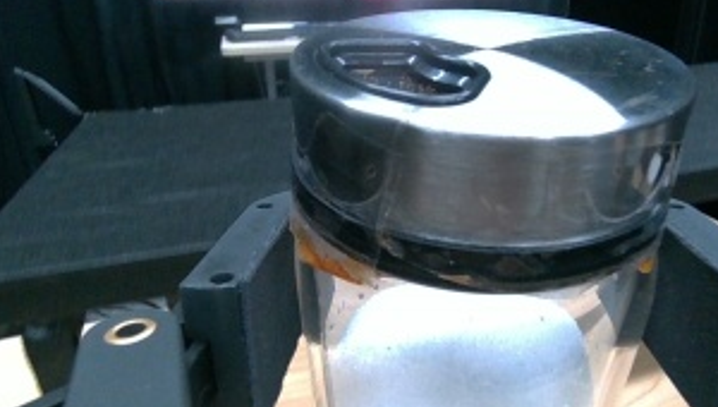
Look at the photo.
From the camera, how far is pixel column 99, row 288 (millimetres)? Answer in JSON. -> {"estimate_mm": 137}
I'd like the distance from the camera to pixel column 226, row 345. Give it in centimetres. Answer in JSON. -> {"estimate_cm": 7.4}
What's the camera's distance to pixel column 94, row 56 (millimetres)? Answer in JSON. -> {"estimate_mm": 1962}
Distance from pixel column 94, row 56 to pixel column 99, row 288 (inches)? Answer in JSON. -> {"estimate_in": 82.7}
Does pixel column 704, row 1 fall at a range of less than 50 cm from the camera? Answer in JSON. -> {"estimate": false}
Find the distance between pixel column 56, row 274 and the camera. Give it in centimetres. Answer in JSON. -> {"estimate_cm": 13.5}
